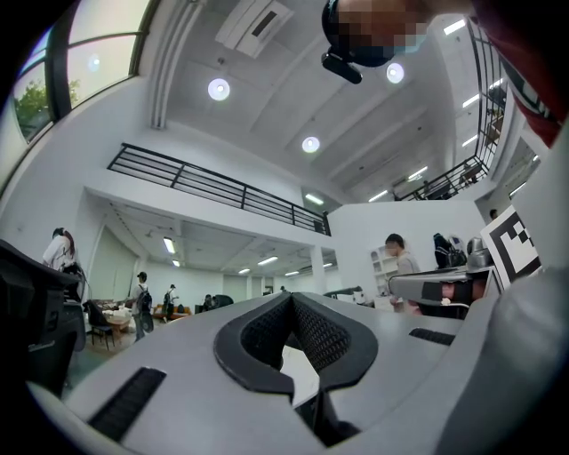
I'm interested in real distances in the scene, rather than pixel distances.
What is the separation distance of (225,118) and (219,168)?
2018 millimetres

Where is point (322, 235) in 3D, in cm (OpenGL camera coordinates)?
(103.7, -26.6, -396.0)

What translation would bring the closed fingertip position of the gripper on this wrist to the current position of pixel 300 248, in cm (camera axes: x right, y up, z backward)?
(40.1, -69.0, -432.8)

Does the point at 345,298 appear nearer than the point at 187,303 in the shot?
Yes

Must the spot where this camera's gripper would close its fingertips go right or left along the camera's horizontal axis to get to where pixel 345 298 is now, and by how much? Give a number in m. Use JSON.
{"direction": "right", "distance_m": 1.121}

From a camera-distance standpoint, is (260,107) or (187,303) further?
(187,303)

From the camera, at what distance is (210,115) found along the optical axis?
307.3 centimetres

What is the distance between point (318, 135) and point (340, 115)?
1.098 m

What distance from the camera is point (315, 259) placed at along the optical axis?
11.495ft

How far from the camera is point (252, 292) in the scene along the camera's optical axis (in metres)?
6.692

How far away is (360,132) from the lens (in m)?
4.263

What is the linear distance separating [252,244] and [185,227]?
1.723 meters

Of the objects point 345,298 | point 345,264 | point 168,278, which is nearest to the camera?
point 345,298

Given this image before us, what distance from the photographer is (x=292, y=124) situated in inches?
156.66

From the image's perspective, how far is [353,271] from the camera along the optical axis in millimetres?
3375

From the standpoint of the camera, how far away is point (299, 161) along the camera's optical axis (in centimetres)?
510.8

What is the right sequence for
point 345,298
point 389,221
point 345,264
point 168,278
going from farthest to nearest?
point 168,278 → point 345,264 → point 389,221 → point 345,298

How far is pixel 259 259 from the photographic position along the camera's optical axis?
16.770 ft

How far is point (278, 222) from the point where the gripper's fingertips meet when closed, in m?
2.978

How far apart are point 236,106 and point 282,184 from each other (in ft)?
9.434

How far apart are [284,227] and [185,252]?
145.62 inches

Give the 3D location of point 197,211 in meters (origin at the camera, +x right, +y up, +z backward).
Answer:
(-1.551, 0.263, -2.053)

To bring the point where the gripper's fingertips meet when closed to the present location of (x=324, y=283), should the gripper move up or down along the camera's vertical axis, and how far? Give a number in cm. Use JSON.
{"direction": "down", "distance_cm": 142.1}

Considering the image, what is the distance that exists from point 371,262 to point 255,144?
477.6 cm

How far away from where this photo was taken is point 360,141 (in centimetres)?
459.0

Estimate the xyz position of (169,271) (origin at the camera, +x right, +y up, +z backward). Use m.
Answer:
(-5.318, -2.037, -4.698)

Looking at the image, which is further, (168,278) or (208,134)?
(168,278)
